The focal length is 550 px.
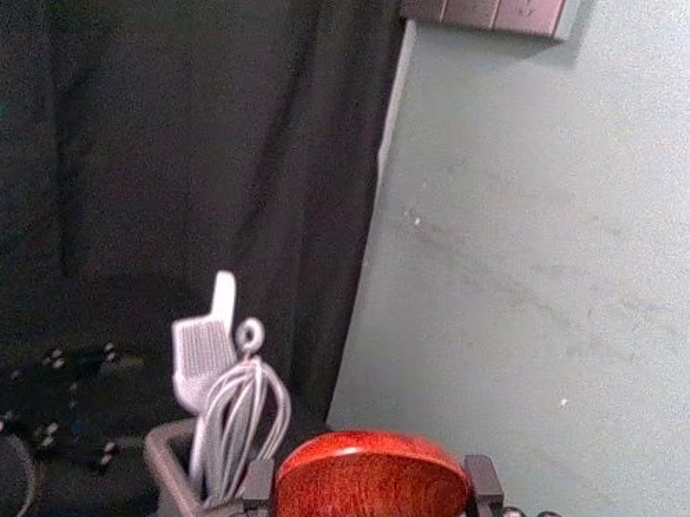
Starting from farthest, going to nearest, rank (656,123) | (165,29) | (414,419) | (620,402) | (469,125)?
(414,419), (469,125), (165,29), (620,402), (656,123)

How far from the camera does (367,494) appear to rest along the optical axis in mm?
139

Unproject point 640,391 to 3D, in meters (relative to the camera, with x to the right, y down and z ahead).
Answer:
(0.354, 0.160, 0.650)

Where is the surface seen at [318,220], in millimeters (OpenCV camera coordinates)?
(-45, -64, 933)

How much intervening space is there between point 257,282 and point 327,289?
0.123 metres

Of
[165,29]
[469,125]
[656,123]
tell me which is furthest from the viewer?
[469,125]

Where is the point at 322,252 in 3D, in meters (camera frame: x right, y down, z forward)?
(-0.038, -0.010, 0.944)

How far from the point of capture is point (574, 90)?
682mm

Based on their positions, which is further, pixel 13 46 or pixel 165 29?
pixel 165 29

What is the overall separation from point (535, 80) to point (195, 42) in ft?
1.523

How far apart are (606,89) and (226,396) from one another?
584mm

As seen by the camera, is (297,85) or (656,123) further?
(297,85)

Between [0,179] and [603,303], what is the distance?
78.1cm

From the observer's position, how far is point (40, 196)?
730mm

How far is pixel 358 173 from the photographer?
0.899 m

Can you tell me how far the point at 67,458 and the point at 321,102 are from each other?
634 mm

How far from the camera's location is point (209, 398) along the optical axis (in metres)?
0.295

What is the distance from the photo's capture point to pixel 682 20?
591 mm

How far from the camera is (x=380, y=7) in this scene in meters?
0.827

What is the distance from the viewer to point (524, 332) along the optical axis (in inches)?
29.82

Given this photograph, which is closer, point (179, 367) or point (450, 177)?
point (179, 367)

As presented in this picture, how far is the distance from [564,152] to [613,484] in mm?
424

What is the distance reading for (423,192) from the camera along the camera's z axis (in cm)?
87.0
